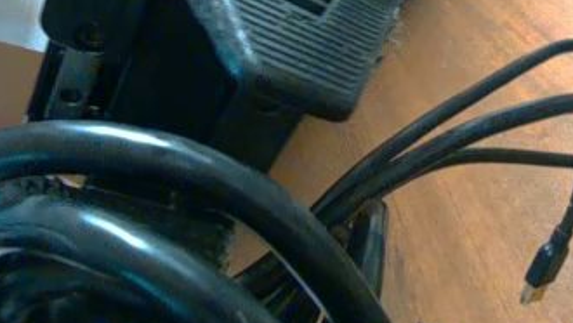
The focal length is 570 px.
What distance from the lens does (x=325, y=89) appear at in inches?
2.98

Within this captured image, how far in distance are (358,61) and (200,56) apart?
7.7cm

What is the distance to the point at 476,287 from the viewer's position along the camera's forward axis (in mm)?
451

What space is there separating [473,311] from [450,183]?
138 mm

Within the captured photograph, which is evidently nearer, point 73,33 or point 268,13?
point 268,13

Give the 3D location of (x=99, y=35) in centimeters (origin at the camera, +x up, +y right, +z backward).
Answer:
(3.1, -4.5, -14.8)

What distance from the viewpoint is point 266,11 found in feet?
0.243

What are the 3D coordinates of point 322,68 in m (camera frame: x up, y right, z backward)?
(0.012, 0.005, -0.075)

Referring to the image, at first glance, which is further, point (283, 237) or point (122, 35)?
point (122, 35)

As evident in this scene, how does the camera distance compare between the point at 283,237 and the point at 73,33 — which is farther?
the point at 73,33

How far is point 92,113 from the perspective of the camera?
0.163 m

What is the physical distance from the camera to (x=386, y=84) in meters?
0.722

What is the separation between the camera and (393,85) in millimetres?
705

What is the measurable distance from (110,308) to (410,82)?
64.9cm

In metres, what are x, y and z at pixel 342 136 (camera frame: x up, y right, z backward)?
(0.033, 0.076, -0.742)

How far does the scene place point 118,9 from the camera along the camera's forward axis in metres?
0.144

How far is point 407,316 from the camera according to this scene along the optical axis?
498 mm

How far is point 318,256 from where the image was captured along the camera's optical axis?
6.4 cm

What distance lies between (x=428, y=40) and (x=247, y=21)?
66.1cm

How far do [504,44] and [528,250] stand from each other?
0.814ft

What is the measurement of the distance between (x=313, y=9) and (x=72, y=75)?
0.095 m
